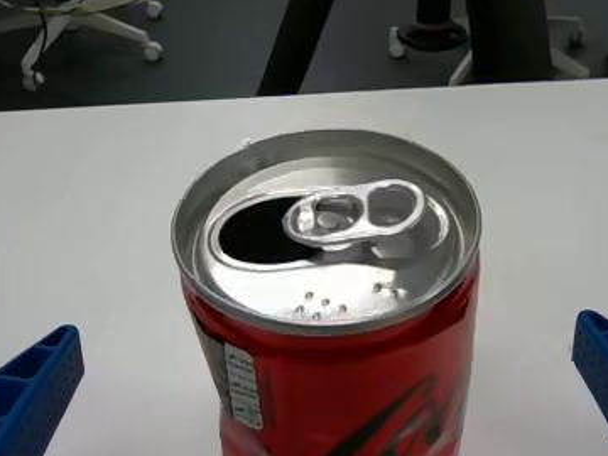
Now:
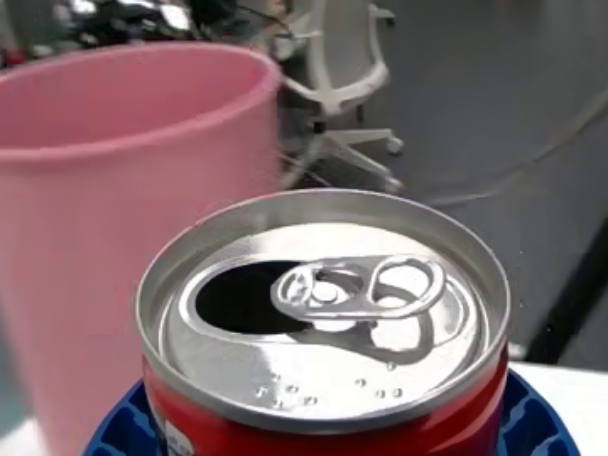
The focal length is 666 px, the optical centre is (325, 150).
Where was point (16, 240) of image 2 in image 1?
out of view
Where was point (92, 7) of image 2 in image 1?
out of view
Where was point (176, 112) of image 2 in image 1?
out of view
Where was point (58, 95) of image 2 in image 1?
out of view
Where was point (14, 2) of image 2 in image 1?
out of view
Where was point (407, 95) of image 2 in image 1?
out of view
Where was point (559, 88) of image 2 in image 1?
out of view
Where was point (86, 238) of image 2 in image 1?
out of view
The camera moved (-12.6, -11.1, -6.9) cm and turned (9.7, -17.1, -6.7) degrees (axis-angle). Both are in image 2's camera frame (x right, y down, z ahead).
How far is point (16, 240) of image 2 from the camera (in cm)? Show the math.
Match in image 1: out of view, so can't triangulate
Depth by eye ≈ 26.9 cm
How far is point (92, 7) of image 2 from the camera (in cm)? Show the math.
Match in image 1: out of view, so can't triangulate
Depth by eye ≈ 90.5 cm
